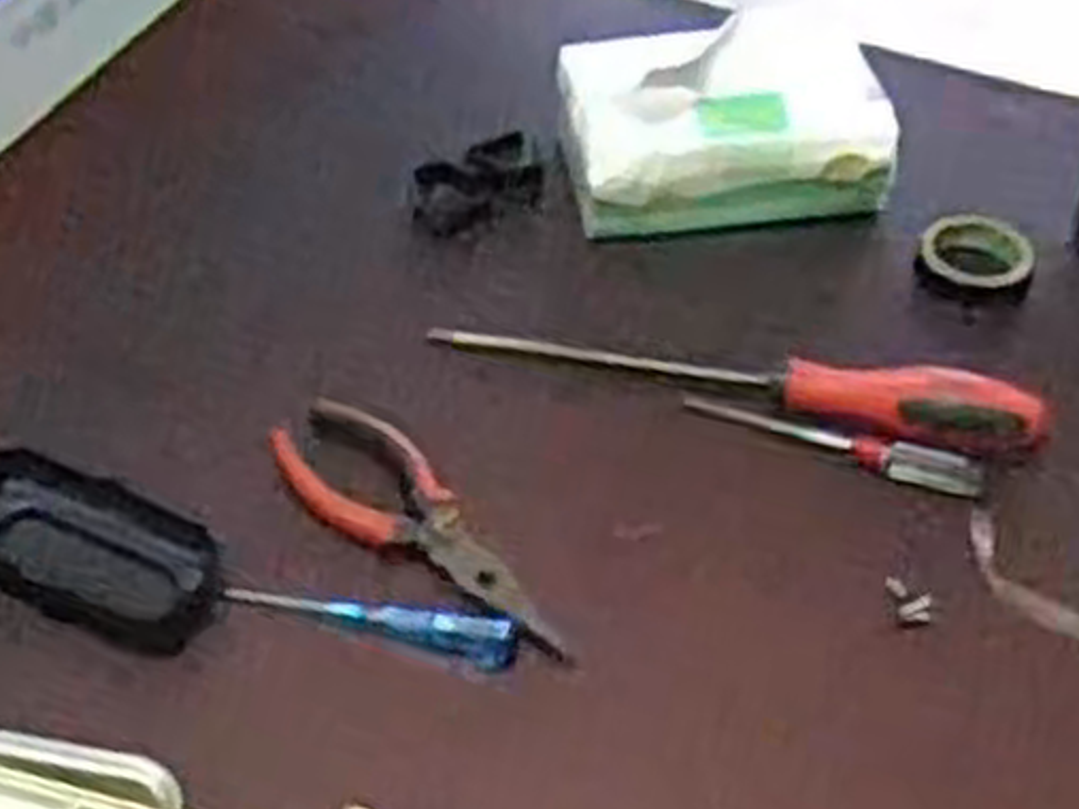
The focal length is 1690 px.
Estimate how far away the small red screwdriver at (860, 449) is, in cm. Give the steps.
Edges: (688, 409), (986, 484)
Real span across the line of sight ≈ 12.5 cm
Span in pixels = √((986 - 688)² + (484 - 409)²) = 307 px
Distance = focal length × real span / span in pixels = 1690 × 12.5 / 307 = 68.8 cm
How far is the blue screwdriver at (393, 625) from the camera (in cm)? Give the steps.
Edges: (222, 597), (520, 638)
Real span across the line of sight ≈ 11.4 cm
Span in pixels = √((520 - 222)² + (638 - 597)²) = 301 px
Distance = focal length × real span / span in pixels = 1690 × 11.4 / 301 = 64.0 cm
